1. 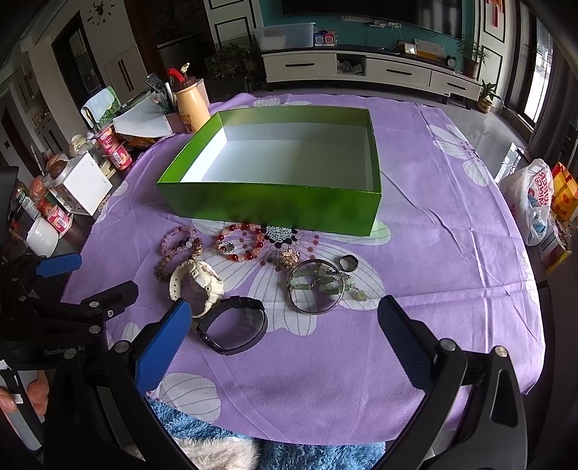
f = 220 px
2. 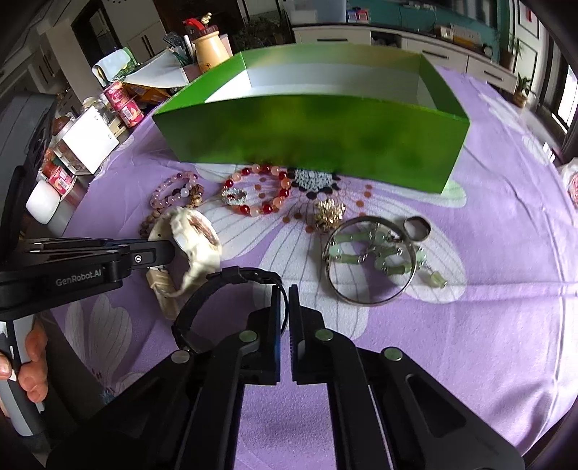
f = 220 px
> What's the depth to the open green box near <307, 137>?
15.5 cm.
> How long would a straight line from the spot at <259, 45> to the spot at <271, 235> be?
202.9 cm.
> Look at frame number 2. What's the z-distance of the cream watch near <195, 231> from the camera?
13.3 cm.
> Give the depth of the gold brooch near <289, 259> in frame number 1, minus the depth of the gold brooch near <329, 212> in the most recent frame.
9.8 cm.
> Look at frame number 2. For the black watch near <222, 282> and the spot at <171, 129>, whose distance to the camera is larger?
The spot at <171, 129>.
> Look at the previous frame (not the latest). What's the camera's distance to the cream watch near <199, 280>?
20.8 cm.
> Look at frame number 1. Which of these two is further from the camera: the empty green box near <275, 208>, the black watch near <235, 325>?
The empty green box.
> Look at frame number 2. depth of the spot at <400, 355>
6.3 cm.
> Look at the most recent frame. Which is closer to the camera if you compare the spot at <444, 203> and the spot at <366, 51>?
The spot at <444, 203>.
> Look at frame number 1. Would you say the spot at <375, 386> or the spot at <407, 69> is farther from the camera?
The spot at <407, 69>.
